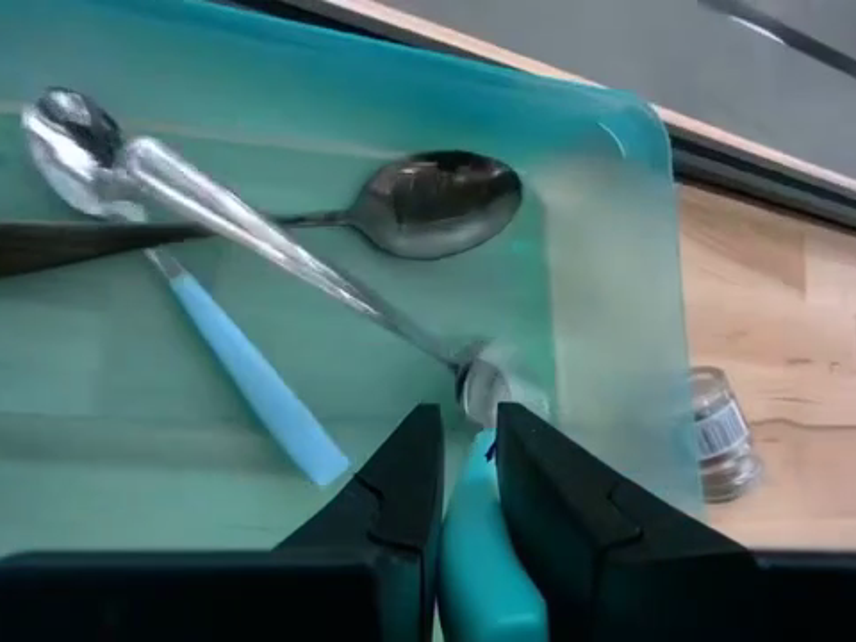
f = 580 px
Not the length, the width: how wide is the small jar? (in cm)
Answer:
2.3 centimetres
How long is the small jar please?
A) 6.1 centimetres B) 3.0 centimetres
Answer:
A) 6.1 centimetres
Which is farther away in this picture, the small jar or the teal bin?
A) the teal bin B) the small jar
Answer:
B) the small jar
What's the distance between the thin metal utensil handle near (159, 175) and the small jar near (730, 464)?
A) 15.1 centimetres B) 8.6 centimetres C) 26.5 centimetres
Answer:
C) 26.5 centimetres
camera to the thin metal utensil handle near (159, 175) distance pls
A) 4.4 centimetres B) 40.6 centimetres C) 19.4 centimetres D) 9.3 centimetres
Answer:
C) 19.4 centimetres
